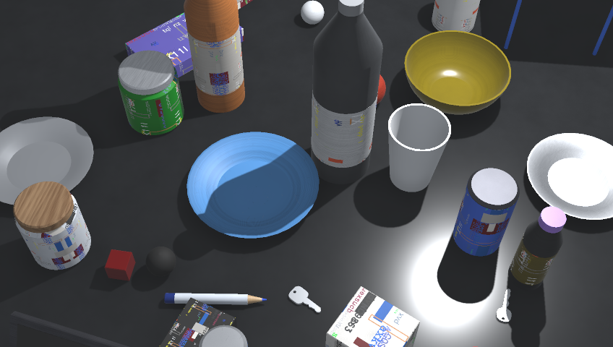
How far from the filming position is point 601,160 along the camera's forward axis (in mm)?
1127

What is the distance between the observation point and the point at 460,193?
1100mm

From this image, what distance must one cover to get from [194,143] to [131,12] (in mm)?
329

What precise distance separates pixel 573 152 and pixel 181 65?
62.9cm

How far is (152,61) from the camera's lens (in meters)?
1.111

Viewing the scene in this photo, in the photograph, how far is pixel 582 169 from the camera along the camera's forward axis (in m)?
1.123

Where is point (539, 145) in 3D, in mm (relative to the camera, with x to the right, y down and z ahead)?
(349, -42, 1129)

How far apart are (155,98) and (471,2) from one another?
1.776 ft

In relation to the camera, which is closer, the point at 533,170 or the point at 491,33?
the point at 533,170

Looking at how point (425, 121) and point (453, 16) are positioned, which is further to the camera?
point (453, 16)

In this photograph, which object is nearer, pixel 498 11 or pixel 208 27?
pixel 208 27

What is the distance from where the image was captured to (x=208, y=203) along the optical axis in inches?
42.24

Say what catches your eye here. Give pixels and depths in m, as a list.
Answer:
- block [120, 264]: 0.991 m
- plate [574, 174]: 1.117 m

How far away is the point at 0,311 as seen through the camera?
98.1 cm

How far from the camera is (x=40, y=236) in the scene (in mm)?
948

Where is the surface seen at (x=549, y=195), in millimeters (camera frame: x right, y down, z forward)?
(349, 32, 1083)

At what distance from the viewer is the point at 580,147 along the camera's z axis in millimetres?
1138

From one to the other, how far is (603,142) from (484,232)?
0.289m
